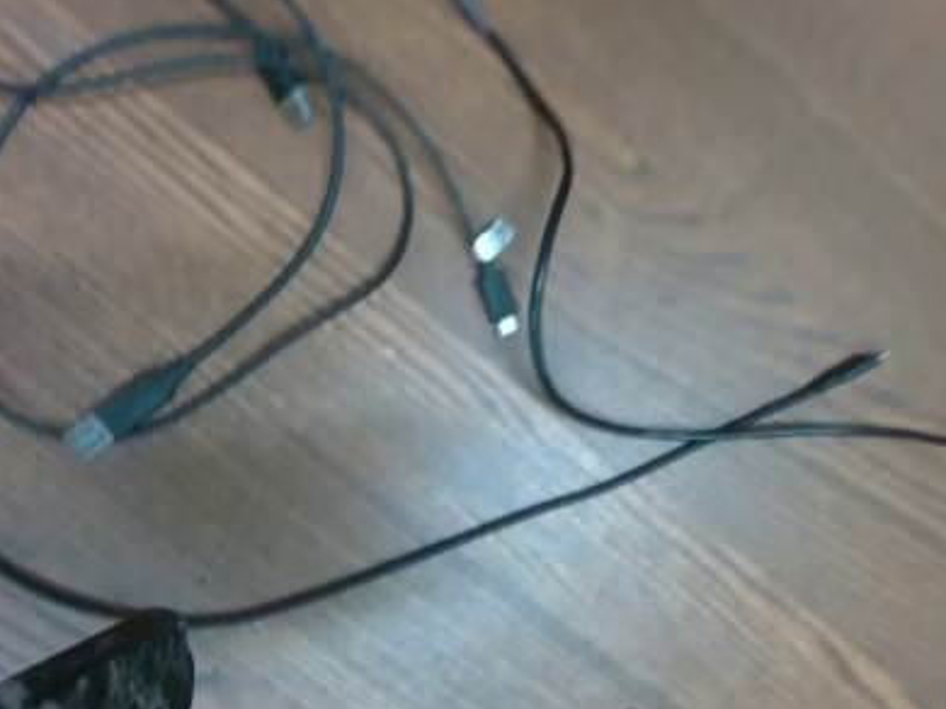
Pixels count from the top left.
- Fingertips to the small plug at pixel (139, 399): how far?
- 25.6 centimeters
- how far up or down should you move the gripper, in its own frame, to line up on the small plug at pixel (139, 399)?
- down: 6.2 centimeters
